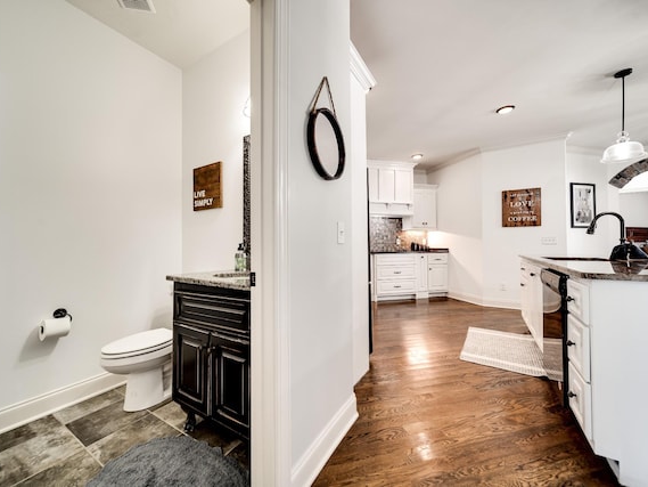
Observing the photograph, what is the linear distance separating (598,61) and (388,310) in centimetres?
351

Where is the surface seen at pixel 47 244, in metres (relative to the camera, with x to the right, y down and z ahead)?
(-1.88, 0.01, 1.74)

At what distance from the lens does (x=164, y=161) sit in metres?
2.40

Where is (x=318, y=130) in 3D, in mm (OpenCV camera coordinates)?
(-34, -562, 1354)

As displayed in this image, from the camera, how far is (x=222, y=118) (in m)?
2.27

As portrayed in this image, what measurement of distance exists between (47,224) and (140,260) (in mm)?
646

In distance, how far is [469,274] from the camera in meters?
4.87

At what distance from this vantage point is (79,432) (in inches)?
60.3

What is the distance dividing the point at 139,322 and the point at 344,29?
8.72ft

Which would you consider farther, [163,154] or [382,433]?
[163,154]

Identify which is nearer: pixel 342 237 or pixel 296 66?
pixel 296 66

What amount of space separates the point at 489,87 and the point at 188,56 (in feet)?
9.58

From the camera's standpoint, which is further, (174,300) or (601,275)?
(174,300)

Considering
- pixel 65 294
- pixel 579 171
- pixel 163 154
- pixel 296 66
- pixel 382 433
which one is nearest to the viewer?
pixel 296 66

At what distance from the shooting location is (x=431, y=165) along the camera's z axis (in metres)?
5.67

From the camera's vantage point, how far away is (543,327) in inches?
84.6

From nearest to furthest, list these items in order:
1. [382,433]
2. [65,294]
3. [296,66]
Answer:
[296,66], [382,433], [65,294]

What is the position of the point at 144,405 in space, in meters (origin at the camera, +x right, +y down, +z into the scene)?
(-1.21, 1.09, 1.76)

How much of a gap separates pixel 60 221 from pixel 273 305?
6.06 feet

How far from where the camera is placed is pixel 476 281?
186 inches

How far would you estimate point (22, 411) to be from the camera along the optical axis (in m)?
1.60

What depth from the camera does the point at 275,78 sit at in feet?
3.48

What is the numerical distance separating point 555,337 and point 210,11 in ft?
10.8
